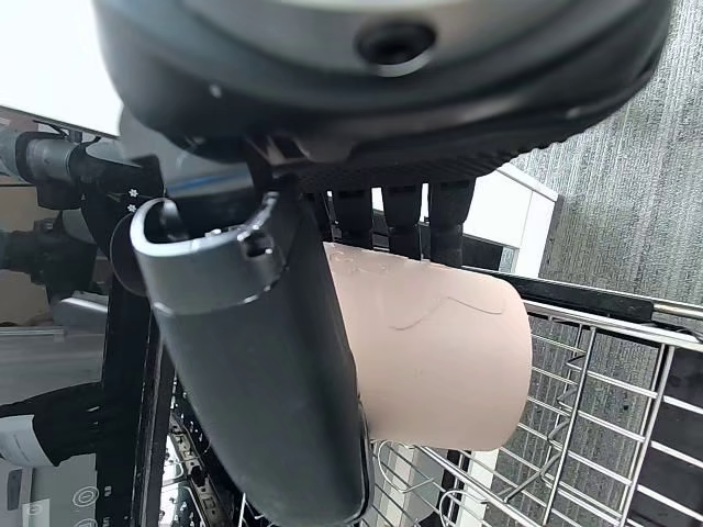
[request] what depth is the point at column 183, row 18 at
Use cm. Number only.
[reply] 4.1
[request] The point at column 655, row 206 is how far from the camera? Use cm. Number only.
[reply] 53.8
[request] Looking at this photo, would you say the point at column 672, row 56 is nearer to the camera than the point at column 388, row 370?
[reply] no
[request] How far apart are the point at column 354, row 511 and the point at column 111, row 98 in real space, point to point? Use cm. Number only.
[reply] 21.9
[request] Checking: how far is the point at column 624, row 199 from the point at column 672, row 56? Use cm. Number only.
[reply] 23.7
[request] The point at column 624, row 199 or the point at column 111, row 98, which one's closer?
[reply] point at column 111, row 98
